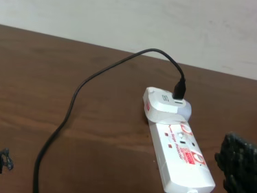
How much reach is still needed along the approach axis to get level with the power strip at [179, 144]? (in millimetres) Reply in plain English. The fingertips would come level with the power strip at [179, 144] after a forward move of 181 mm.
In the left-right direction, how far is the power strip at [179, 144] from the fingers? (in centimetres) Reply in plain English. Measured left/right from the fingertips, the power strip at [179, 144] sits 11.2 cm right.
